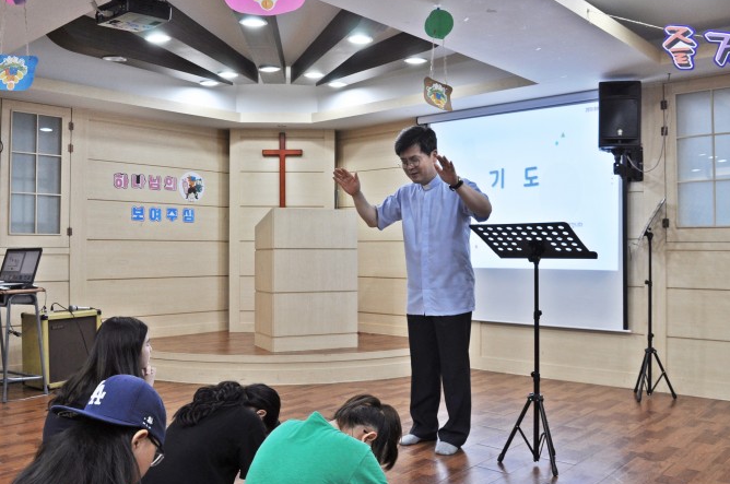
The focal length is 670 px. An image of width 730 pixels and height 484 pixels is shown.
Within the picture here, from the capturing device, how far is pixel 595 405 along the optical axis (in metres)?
4.79

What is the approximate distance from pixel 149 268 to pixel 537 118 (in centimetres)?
401

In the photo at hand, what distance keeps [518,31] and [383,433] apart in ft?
10.4

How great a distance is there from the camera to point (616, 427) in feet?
13.7

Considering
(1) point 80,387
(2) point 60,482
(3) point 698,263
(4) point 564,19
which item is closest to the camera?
(2) point 60,482

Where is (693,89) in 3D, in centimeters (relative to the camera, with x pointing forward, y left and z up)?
(535, -258, 120)

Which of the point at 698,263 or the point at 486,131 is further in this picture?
the point at 486,131

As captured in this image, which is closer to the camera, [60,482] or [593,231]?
[60,482]

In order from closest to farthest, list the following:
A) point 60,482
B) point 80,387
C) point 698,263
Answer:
point 60,482 < point 80,387 < point 698,263

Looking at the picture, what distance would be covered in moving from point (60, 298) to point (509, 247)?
437cm

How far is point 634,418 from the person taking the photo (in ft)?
14.5

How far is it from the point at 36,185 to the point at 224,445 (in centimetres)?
498

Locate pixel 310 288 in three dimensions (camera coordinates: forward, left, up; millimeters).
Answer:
(5590, 453, -393)

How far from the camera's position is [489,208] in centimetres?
355

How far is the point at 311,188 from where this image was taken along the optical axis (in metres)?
7.28

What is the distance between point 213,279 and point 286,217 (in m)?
2.04

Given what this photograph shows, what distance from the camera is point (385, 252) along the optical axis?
7.03m

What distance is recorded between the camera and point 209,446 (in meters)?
1.84

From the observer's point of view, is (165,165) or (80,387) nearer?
(80,387)

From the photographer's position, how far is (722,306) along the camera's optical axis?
16.9 feet

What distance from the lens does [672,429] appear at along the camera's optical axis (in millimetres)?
4156

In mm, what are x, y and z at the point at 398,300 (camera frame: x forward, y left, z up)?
(6871, -340, -605)

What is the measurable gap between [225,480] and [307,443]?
493mm
